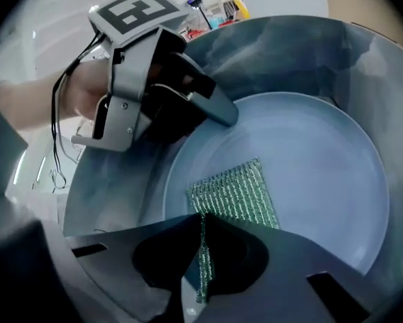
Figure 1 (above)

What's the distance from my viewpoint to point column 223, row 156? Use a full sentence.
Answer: Along the camera's viewing axis, point column 223, row 156 is 142 mm out.
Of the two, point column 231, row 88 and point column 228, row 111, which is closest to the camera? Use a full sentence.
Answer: In this photo, of point column 231, row 88 and point column 228, row 111, the one closer to the camera is point column 228, row 111.
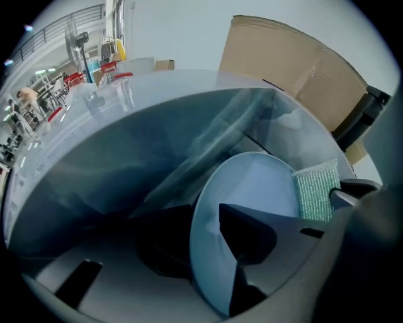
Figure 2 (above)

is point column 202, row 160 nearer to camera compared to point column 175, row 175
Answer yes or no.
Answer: no
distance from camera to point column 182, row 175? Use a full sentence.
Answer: From the look of it, point column 182, row 175 is 81 mm from the camera.
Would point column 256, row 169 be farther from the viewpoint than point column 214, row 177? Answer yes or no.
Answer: yes
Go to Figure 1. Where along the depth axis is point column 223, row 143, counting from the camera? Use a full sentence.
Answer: The camera sees point column 223, row 143 at a depth of 144 mm.
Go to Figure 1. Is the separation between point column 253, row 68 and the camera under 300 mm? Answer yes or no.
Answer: yes
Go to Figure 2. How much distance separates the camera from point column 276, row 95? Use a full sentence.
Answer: Relative to the camera, point column 276, row 95 sits at a depth of 131 mm.
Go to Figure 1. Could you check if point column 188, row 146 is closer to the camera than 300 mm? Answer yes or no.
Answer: yes
